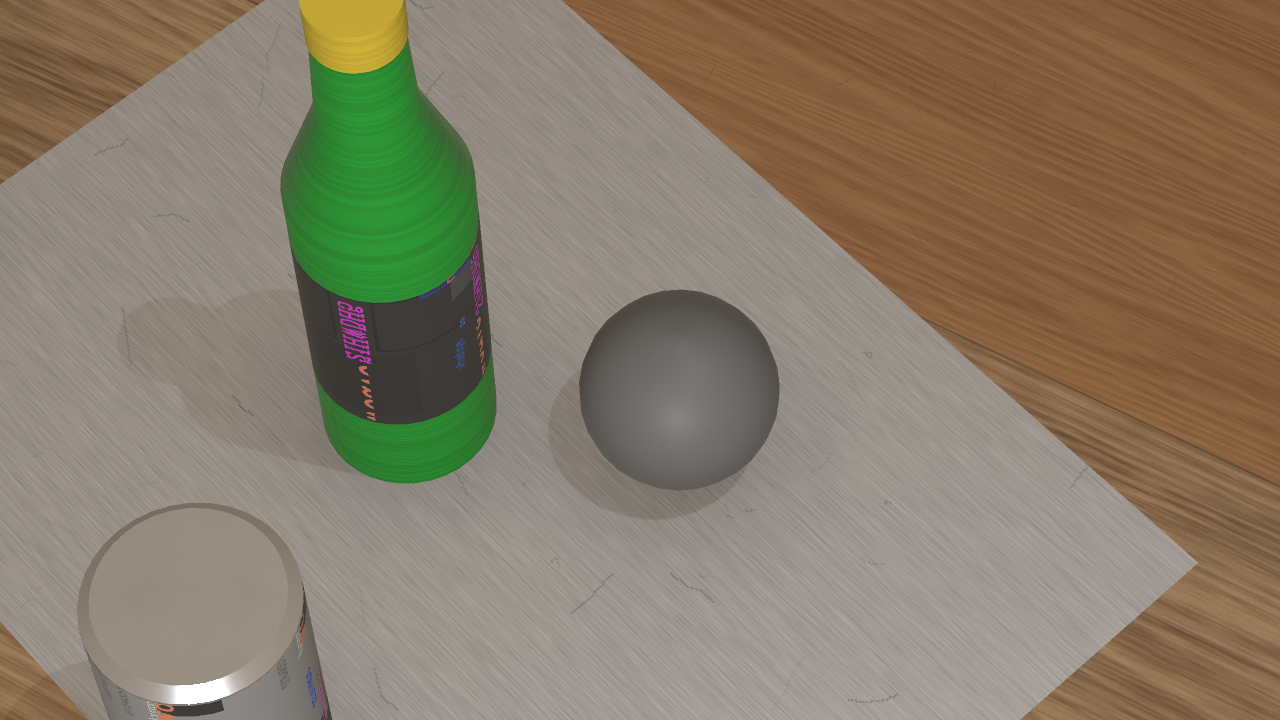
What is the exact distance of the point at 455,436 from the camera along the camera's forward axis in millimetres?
1099

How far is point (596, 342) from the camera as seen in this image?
1.083m

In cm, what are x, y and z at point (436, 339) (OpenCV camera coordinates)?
(-6.5, -0.7, 104.3)

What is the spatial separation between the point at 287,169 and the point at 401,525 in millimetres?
155

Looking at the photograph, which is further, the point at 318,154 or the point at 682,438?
the point at 682,438

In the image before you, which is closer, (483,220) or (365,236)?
(365,236)

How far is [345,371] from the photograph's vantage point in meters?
1.059

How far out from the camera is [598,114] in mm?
1193

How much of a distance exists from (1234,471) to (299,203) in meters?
0.337

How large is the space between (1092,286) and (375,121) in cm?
134.8

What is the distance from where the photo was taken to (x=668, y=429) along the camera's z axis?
1.063 metres

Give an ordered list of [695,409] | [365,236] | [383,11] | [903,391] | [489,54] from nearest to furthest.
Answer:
[383,11] → [365,236] → [695,409] → [903,391] → [489,54]

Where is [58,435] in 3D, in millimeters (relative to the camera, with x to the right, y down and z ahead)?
(-199, 26, 1126)

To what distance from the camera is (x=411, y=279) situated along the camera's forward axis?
100.8 cm

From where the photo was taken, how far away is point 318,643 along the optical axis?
1.084 m

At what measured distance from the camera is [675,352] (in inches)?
41.83

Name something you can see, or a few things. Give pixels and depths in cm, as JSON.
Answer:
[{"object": "bottle", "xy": [387, 253], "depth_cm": 99.5}]

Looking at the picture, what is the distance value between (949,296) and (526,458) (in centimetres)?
115.9
